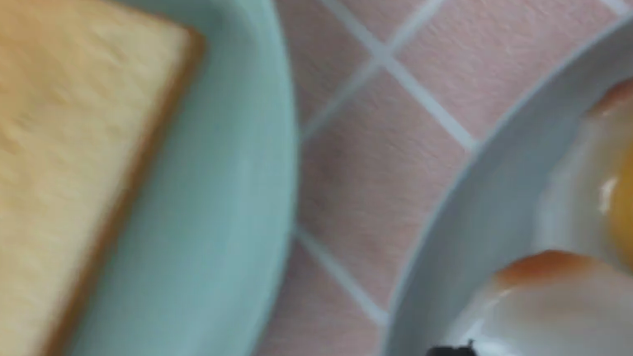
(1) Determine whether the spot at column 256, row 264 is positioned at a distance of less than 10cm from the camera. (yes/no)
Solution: no
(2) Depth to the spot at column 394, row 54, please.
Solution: 16.7cm
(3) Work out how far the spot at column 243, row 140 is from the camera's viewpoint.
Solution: 16.0cm
